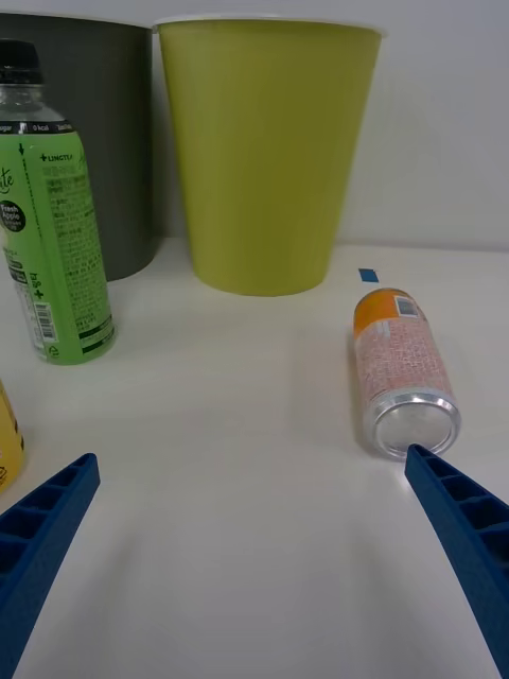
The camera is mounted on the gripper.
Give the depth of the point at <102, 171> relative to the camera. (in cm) It's 38.5 cm away.
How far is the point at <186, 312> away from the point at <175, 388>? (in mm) About 113 mm, straight-line.
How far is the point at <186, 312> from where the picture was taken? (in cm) 39.5 cm or so.
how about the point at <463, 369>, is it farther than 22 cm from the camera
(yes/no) yes
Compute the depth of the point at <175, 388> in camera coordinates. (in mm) 300 mm, roughly.
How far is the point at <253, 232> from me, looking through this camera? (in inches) Roughly 15.4 in from the viewpoint.
